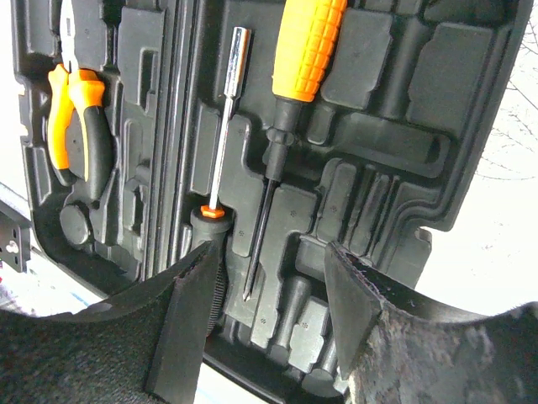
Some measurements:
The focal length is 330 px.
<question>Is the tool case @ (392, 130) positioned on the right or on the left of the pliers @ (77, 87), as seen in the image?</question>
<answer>Right</answer>
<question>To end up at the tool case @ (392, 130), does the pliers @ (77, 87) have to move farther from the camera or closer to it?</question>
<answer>Closer</answer>
